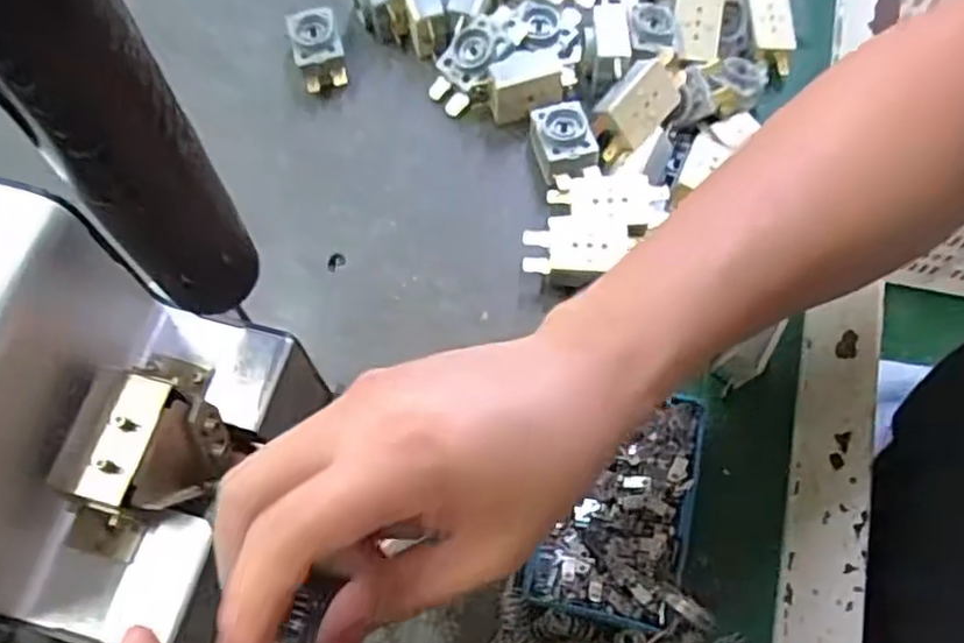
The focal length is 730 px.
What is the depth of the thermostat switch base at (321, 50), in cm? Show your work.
Opposite edges: (307, 9), (328, 92)
True span ~ 4.8 cm
Span in pixels = sqrt((328 - 307)**2 + (92 - 9)**2) = 86 px
Distance = focal length * true span / span in pixels = 730 * 4.8 / 86 = 40.7 cm
